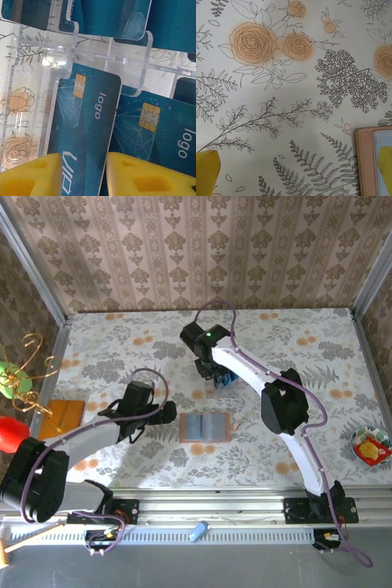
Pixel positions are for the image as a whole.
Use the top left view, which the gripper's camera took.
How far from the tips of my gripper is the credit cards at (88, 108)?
25 mm
